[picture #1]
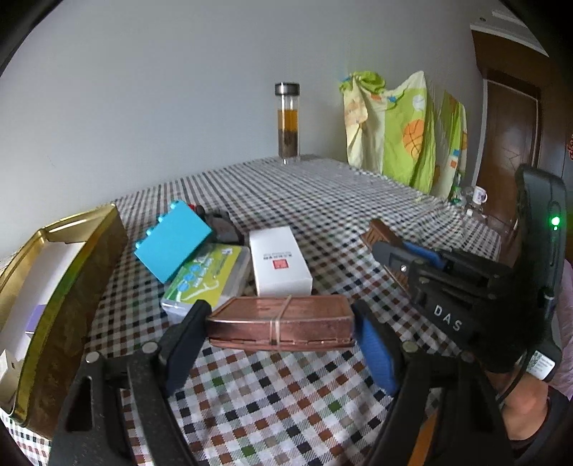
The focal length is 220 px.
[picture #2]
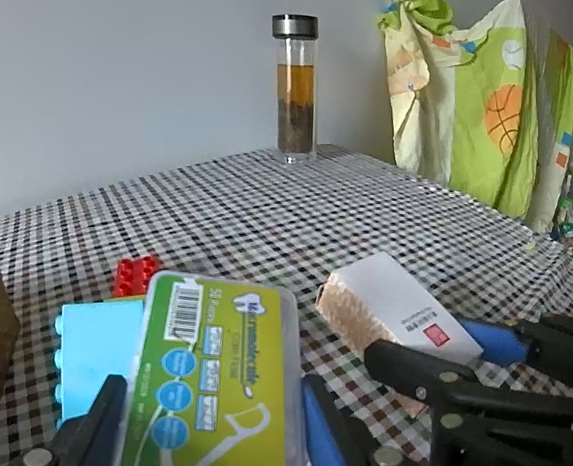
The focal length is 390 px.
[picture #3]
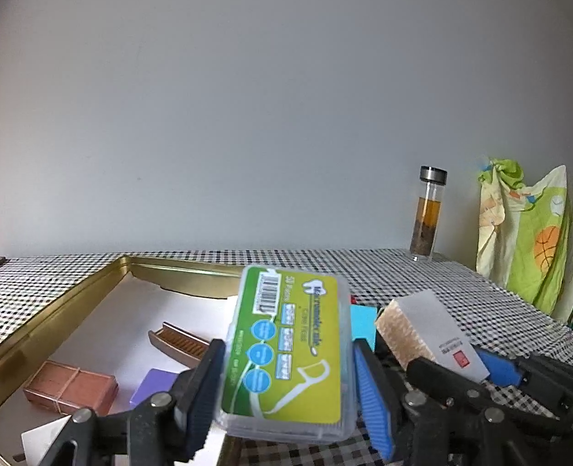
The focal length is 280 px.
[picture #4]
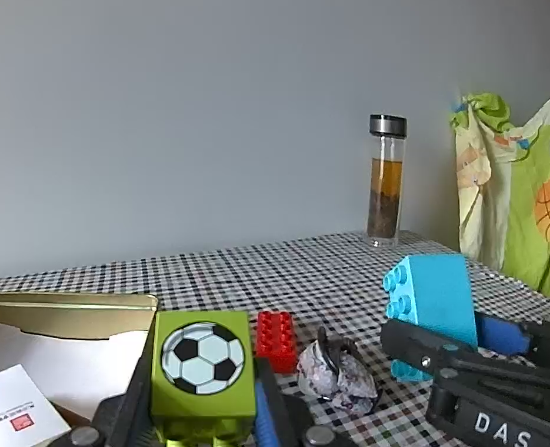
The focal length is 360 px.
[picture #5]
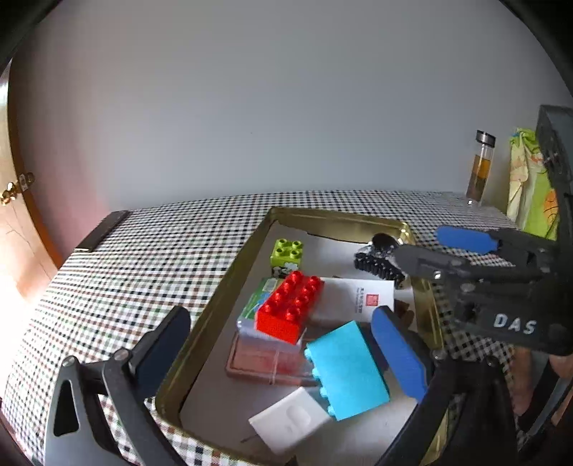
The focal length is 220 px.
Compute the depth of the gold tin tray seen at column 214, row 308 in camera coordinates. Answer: Approx. 18.3cm.
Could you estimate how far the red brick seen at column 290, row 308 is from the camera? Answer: Approx. 14.4cm.
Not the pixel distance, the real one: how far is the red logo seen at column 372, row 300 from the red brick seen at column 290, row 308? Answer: Approx. 7.7cm.
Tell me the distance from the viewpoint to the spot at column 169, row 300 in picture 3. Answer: Approx. 30.4cm.
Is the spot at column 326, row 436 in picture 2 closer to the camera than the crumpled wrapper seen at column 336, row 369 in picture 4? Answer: Yep.
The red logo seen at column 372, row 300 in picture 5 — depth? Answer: Approx. 17.1cm.
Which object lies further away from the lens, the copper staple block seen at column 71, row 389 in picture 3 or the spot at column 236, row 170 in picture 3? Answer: The spot at column 236, row 170 in picture 3.
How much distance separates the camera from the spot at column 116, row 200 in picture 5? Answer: Approx. 46.8cm.
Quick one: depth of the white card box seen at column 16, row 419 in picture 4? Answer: Approx. 12.2cm.
